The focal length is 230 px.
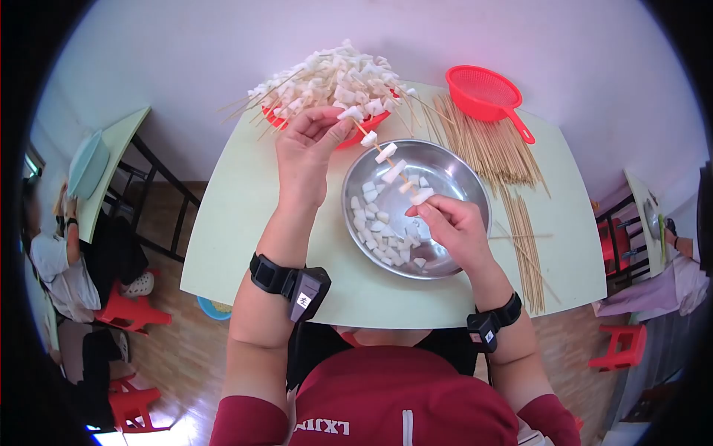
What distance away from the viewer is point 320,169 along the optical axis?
228 mm

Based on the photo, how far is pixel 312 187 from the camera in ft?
0.751

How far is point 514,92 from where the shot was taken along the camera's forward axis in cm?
40.2

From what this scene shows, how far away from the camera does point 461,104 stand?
1.454 ft

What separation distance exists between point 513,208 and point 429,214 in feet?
0.903

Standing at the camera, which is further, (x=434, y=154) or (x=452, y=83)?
(x=452, y=83)

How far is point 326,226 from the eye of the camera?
1.215 feet

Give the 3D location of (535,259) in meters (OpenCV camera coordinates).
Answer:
(0.330, 0.082, 0.361)

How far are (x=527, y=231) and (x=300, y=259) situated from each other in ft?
1.387

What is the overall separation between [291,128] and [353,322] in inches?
10.69

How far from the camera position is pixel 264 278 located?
0.749ft

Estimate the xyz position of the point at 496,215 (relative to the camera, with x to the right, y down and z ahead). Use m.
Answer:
(0.249, -0.006, 0.396)

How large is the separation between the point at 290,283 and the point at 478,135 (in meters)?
0.472

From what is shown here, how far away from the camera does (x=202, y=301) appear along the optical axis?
0.768 m

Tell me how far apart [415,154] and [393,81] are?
0.447ft

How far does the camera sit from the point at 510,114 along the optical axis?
1.198 ft

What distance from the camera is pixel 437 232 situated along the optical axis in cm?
25.0

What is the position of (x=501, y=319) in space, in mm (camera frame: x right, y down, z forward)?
(186, 141, 257)

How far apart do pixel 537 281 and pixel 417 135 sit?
396 millimetres
